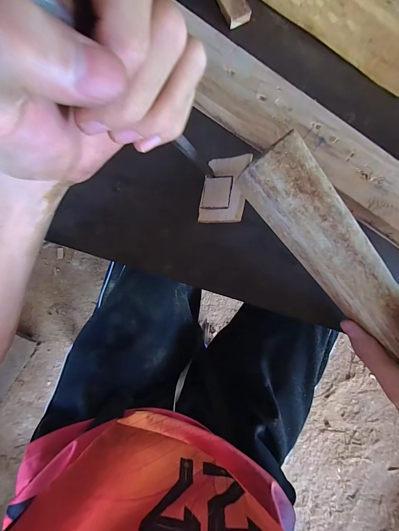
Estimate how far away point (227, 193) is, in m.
0.245
